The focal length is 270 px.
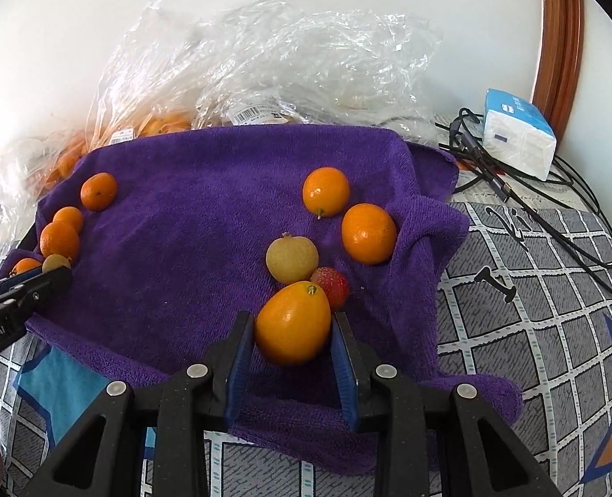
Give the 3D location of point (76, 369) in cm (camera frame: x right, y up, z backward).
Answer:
(-14.7, -7.9, -11.6)

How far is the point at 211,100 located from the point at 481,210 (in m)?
0.287

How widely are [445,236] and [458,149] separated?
18.2 cm

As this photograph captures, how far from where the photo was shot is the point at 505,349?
11.0cm

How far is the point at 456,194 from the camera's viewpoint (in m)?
0.194

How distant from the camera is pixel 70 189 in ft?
0.671

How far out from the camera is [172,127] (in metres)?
0.262

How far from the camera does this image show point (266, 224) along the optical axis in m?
0.178

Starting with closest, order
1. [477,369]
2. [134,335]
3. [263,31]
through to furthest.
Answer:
1. [477,369]
2. [134,335]
3. [263,31]

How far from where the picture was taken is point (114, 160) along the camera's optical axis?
231 millimetres

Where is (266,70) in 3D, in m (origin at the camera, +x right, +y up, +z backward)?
(-0.040, 0.193, -0.248)

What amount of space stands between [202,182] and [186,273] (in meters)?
0.096

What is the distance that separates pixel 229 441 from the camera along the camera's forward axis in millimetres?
100

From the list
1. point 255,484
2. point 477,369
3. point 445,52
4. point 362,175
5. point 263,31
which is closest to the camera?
point 255,484

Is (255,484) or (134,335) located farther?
(134,335)

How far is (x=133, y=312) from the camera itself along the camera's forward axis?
0.140 metres

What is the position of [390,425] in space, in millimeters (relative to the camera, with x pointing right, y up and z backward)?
(22, -44, -55)

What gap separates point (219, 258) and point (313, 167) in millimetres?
105

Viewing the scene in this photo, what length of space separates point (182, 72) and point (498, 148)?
14.77 inches

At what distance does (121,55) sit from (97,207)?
0.210m

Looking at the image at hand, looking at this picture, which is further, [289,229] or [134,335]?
[289,229]

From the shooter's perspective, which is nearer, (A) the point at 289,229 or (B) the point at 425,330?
(B) the point at 425,330

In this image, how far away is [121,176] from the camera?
232 millimetres
